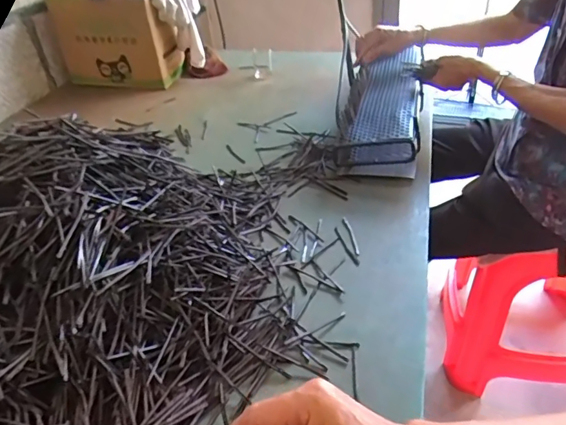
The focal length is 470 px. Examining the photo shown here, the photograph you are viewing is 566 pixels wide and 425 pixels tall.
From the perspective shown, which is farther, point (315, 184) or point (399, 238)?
point (315, 184)

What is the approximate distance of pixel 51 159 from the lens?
63.9 cm

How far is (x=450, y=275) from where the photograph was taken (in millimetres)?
1332

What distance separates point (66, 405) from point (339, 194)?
537mm

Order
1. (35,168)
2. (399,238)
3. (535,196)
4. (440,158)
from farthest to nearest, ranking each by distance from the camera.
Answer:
(440,158) > (535,196) > (399,238) > (35,168)

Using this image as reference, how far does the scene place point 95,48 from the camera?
1348mm

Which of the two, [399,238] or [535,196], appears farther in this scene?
[535,196]

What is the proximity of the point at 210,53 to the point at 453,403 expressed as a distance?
3.917 feet

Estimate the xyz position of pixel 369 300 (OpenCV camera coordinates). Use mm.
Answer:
(120, 121, 644)

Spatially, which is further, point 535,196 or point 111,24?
point 111,24

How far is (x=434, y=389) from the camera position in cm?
116.6

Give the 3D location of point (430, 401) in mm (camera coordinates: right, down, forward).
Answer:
(363, 465, 1141)

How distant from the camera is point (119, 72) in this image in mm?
1396

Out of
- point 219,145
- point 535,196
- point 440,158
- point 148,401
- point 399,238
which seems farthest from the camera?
point 440,158

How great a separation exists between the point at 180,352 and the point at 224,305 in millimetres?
81

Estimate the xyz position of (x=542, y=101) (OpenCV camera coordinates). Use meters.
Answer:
(0.456, -0.196, 0.803)

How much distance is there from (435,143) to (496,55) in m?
0.31

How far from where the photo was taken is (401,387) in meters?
0.54

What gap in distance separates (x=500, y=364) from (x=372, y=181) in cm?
58.0

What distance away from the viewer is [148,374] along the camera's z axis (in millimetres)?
535

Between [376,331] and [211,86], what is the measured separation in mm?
986

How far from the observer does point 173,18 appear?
4.325 feet

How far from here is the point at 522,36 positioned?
1114 millimetres
